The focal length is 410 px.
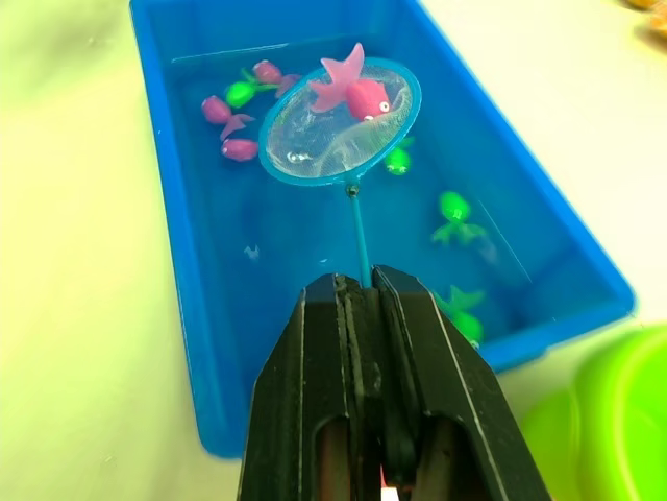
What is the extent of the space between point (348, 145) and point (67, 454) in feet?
0.631

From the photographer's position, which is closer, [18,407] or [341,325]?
[341,325]

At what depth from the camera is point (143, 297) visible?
8.85 inches

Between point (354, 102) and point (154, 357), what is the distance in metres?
0.162

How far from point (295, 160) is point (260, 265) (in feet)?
0.214

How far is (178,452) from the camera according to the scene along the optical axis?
0.189 m

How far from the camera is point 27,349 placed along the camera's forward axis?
0.687 feet

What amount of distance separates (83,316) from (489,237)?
0.759 feet

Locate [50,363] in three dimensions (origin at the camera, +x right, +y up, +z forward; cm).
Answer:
(-14.5, -6.0, 20.7)

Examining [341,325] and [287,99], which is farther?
[287,99]

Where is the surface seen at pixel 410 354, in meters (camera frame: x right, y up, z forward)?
(0.012, -0.016, 0.062)

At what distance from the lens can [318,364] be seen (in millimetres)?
61

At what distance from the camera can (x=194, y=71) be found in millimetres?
288

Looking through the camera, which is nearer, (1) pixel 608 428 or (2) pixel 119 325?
(1) pixel 608 428

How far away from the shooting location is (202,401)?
140mm

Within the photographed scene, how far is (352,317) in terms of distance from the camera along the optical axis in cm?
7.1

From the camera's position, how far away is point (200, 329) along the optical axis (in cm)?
15.3

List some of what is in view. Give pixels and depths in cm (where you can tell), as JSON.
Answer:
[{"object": "pink fish", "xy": [354, 92], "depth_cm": 18.8}, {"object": "net", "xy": [340, 120]}]
